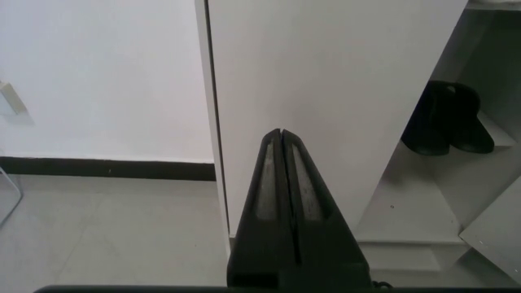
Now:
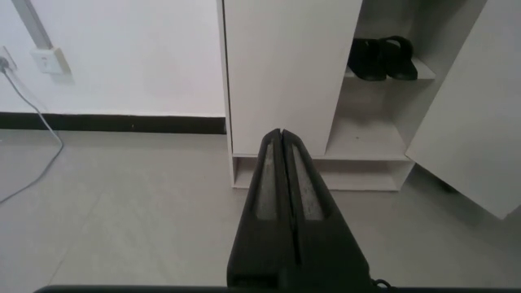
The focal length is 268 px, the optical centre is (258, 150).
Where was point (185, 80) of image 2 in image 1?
[169, 122]
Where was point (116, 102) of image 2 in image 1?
[86, 145]
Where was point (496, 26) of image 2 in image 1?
out of view
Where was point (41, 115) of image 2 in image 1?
out of view
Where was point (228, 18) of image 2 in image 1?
[213, 78]
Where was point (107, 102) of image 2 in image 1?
[74, 145]
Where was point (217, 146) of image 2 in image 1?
[211, 200]
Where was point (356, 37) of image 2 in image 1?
hidden
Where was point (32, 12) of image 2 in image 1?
out of view
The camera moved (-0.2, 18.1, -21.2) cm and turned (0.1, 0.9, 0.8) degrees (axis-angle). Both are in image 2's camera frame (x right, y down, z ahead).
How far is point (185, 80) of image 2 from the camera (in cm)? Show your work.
In image 1: (169, 122)
Lens distortion: small
Without the rotation = (169, 122) rotated by (-0.1, -0.9, -0.8) degrees = (164, 124)
Parallax in y = 124 − 80 = 44 px
Pixels from centre = 124 − 150 = -26 px
Depth = (focal length × move down − pixels from centre × move ahead) ÷ parallax = (268 × 18.1 − (-26) × (-21.2)) ÷ 44 = (4850.8 − 551.2) ÷ 44 = 4299.6 ÷ 44 = 97.7 cm
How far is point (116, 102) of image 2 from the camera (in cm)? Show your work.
In image 1: (86, 145)
Lens distortion: small
Without the rotation = (86, 145) rotated by (-0.1, -0.9, -0.8) degrees = (80, 148)
Parallax in y = 148 − 102 = 46 px
Pixels from centre = 148 − 150 = -2 px
Depth = (focal length × move down − pixels from centre × move ahead) ÷ parallax = (268 × 18.1 − (-2) × (-21.2)) ÷ 46 = (4850.8 − 42.4) ÷ 46 = 4808.4 ÷ 46 = 104.5 cm
